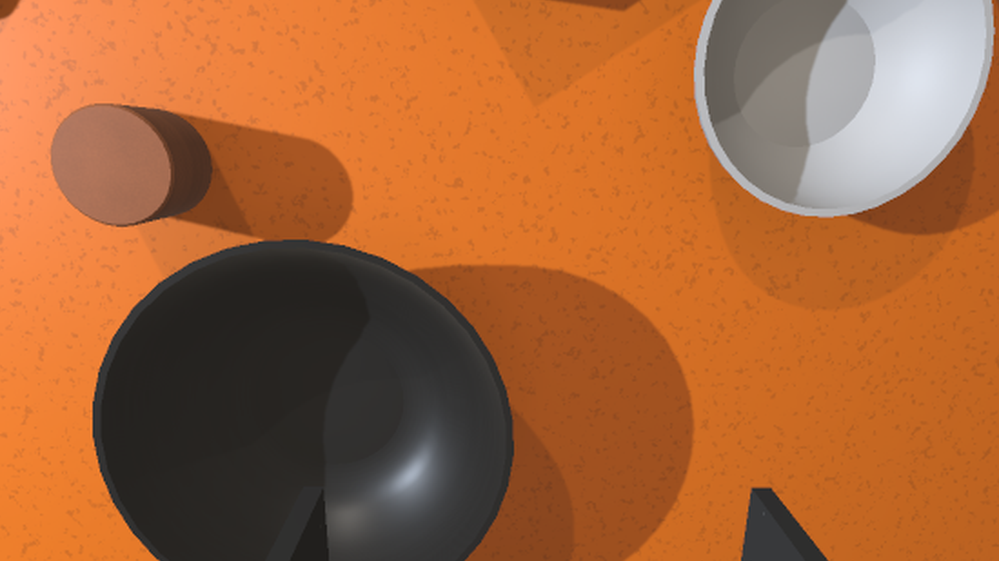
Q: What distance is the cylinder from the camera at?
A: 0.242 meters
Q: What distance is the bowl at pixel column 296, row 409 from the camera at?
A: 0.310 meters
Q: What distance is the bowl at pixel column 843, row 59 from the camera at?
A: 0.278 meters
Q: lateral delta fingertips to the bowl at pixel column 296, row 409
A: 0.097 meters to the left
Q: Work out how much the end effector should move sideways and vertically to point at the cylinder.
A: 0.137 meters to the left, then 0.062 meters up
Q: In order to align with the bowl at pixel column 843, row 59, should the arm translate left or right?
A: right
